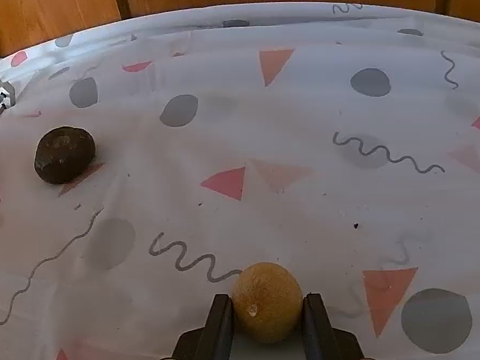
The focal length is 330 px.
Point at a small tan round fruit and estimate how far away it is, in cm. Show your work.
Position in the image: (266, 301)
Edge pixels: (260, 263), (277, 342)
Size in pixels = √((277 − 260)² + (342 − 263)²) = 81 px
Physical size ≈ 2.9 cm
Distance = focal length × physical size ÷ size in pixels = 330 × 2.9 ÷ 81 = 11.8 cm
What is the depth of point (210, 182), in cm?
17.4
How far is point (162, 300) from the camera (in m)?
0.13
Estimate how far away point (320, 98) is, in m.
0.22
